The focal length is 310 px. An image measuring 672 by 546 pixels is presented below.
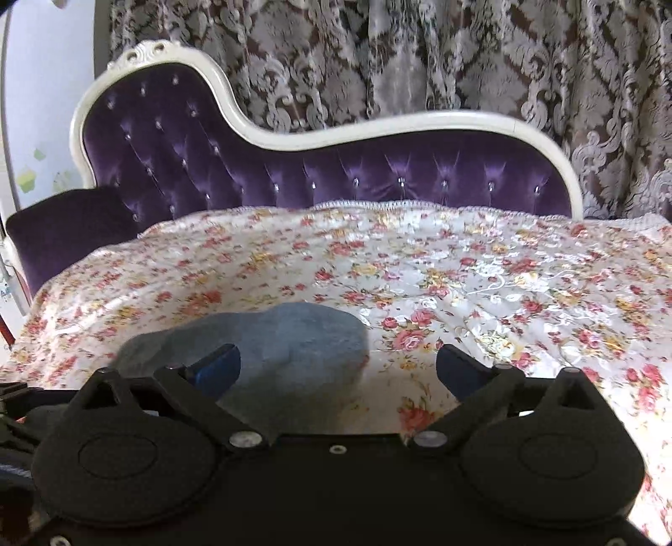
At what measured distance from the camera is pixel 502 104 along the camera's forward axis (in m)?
0.497

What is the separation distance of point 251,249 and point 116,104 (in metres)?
0.612

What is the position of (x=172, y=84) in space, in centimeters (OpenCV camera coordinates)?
(-42.4, -49.0, 60.4)

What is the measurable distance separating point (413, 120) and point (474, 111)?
0.126 metres

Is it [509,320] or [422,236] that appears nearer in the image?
[509,320]

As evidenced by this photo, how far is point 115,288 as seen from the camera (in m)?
0.397

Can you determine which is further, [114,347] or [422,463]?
[114,347]

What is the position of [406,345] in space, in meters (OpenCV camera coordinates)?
(0.052, 0.054, 0.238)

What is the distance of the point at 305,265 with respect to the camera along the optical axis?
404mm

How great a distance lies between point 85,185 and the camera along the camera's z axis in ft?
1.953

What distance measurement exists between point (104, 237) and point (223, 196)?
1.051 feet

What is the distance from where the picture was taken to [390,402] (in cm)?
19.0

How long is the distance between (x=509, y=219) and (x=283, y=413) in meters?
0.467

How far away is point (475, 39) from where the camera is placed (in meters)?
0.443

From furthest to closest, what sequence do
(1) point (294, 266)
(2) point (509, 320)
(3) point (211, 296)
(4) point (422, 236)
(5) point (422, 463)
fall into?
1. (4) point (422, 236)
2. (1) point (294, 266)
3. (3) point (211, 296)
4. (2) point (509, 320)
5. (5) point (422, 463)

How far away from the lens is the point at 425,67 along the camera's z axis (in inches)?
19.41

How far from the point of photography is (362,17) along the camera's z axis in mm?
472
